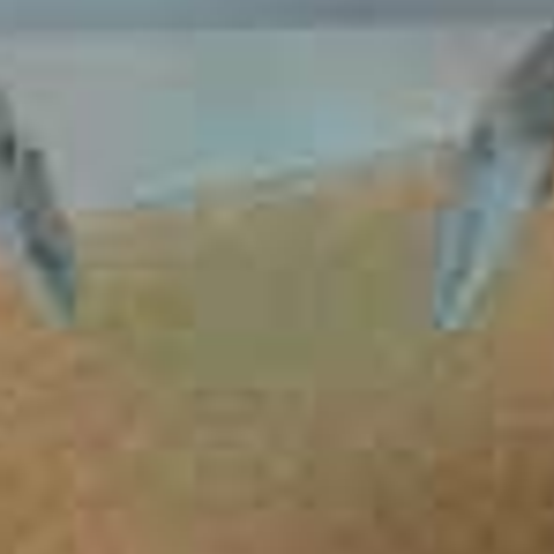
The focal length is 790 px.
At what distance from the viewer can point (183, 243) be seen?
46.7 cm

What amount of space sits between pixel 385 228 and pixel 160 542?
21.0 centimetres

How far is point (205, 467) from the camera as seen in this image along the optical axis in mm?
373

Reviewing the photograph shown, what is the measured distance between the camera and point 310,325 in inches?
16.35

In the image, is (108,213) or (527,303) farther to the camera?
(108,213)

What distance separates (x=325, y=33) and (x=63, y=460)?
0.285 m

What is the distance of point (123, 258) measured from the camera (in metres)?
0.466

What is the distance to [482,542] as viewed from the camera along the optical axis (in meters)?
0.335

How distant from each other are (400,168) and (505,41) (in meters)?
0.101

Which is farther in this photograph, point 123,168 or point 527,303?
point 123,168

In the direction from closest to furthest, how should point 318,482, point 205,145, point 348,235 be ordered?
point 318,482
point 348,235
point 205,145

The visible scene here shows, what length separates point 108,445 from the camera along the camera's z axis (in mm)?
388

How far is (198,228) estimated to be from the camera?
0.473 m

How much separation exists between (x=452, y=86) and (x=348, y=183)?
93 mm

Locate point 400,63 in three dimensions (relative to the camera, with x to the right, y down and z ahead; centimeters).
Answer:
(7.6, -13.1, 48.6)

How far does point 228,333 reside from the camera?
0.420 meters

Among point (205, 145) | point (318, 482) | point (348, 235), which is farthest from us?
point (205, 145)

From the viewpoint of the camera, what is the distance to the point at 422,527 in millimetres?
342

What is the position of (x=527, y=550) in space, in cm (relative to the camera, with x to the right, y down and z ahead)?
(10.4, 11.4, 33.0)

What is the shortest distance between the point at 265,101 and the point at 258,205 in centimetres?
6.7

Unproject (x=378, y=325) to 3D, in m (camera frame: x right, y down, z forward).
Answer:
(0.053, 0.025, 0.409)

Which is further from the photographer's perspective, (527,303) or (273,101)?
(273,101)

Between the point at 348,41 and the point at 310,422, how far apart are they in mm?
236
